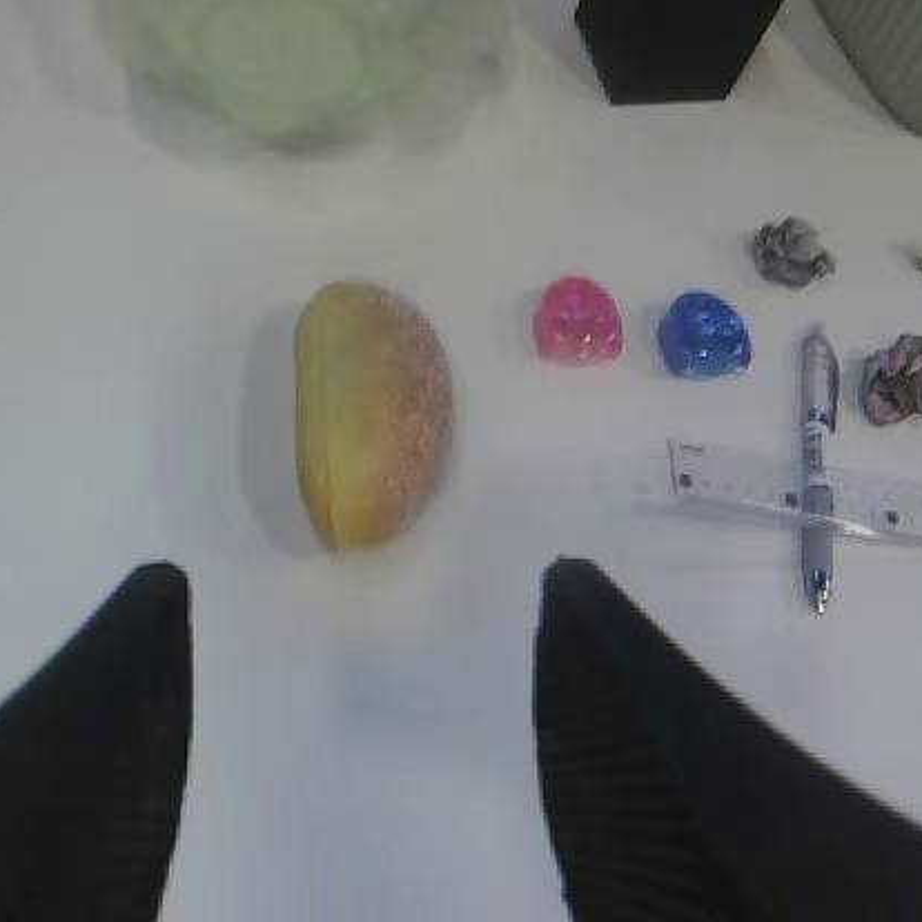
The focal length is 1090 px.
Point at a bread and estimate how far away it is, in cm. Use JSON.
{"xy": [373, 413], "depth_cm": 40.0}
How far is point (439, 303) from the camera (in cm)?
50.8
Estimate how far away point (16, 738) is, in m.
0.083
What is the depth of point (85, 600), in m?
0.407
